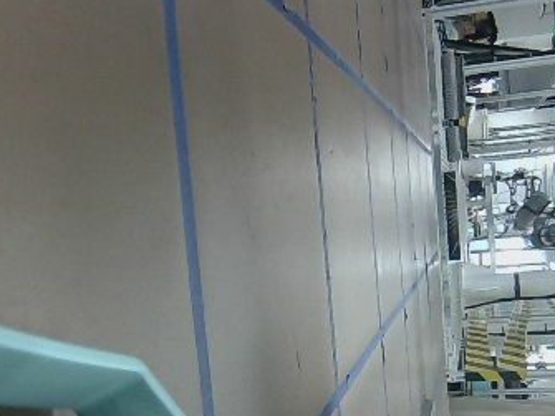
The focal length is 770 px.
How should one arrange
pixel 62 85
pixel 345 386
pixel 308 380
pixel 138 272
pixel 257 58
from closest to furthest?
pixel 62 85 → pixel 138 272 → pixel 257 58 → pixel 308 380 → pixel 345 386

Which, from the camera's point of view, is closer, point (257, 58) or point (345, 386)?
point (257, 58)

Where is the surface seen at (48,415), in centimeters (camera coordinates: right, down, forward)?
(-5.2, 4.7, 17.1)

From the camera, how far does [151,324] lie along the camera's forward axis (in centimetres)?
23.2

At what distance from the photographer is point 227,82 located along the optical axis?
0.33m

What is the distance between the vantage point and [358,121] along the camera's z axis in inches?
27.63

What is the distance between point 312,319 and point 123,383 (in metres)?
0.29

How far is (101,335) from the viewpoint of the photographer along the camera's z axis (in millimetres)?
201

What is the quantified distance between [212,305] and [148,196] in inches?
2.53

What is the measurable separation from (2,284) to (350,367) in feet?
1.40

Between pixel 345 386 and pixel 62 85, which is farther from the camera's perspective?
pixel 345 386

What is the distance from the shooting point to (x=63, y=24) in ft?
0.65

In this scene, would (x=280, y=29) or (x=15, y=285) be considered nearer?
(x=15, y=285)

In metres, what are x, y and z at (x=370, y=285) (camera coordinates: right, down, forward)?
(0.084, 0.070, 0.690)

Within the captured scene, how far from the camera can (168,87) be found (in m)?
0.27

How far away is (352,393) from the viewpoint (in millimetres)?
559

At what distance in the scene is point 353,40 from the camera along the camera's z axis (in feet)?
2.36

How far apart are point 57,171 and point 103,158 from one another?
0.03 m

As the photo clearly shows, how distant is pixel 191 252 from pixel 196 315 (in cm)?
2.2

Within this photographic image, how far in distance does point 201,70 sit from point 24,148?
134mm

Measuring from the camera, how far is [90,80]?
0.21 metres

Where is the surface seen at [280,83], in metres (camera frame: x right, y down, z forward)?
(0.002, -0.067, 0.427)

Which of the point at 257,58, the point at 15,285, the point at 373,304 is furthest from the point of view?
the point at 373,304
